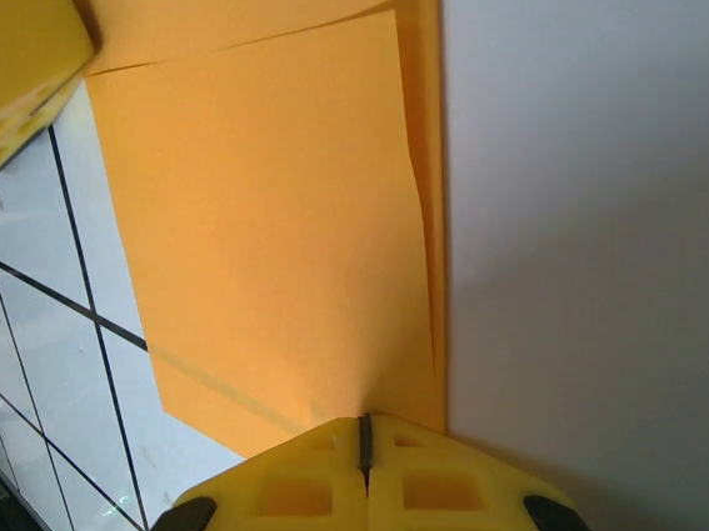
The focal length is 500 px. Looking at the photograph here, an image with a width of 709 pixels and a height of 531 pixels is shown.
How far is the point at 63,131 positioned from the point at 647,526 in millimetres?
159

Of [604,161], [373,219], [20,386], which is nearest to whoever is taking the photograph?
[604,161]

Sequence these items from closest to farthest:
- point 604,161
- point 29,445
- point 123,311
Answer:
1. point 604,161
2. point 123,311
3. point 29,445

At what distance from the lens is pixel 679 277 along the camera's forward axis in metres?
0.055

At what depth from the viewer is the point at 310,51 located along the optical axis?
7.7cm

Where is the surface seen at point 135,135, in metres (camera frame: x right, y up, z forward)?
(-0.051, 0.030, 0.115)

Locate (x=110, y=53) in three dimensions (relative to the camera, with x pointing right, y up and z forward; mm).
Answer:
(-55, 48, 111)

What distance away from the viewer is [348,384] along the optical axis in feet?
0.312

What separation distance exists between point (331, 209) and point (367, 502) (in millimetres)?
45

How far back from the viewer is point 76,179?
0.464 feet

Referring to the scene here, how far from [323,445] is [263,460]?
1.1 centimetres

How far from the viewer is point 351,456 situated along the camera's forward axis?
76 mm

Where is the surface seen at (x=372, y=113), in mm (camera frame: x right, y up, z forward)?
(3, 23, 73)

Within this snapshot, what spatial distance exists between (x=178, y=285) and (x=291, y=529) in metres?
0.079

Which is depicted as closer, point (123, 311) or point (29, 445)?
point (123, 311)

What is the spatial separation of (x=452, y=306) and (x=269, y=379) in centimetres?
5.3

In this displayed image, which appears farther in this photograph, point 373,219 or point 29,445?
point 29,445

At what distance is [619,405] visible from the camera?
6.4 centimetres

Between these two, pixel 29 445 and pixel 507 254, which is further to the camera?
pixel 29 445

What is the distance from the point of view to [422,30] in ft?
0.212

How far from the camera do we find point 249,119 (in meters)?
0.090

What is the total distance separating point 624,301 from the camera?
0.060 meters

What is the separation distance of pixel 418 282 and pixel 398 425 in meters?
0.027
